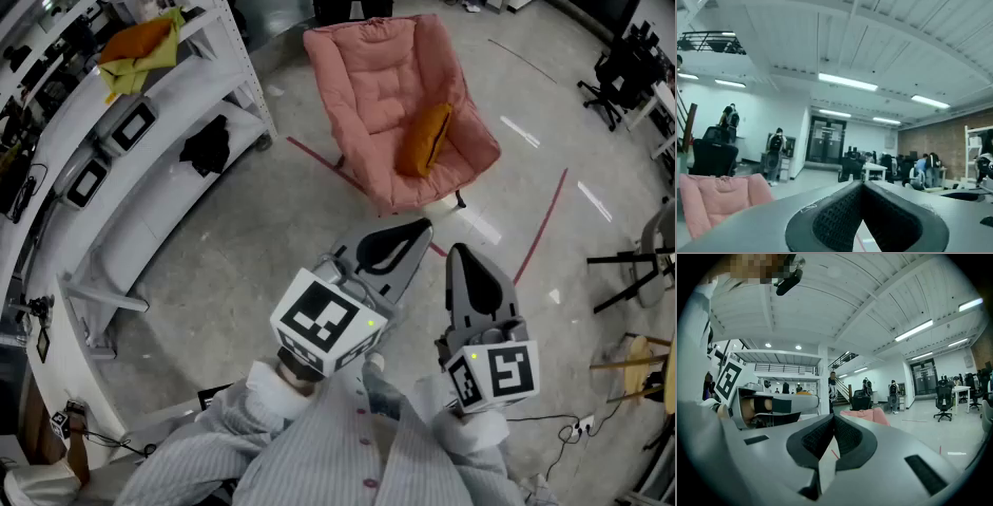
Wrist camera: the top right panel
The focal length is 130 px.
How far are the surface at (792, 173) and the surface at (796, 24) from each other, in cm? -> 378.0 centimeters
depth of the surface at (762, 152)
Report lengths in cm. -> 363.2 centimeters
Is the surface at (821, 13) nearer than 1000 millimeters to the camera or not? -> no
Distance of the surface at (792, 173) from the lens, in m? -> 3.950 meters
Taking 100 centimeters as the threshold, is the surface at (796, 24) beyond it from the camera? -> yes
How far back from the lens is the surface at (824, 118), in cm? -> 494.2 centimeters
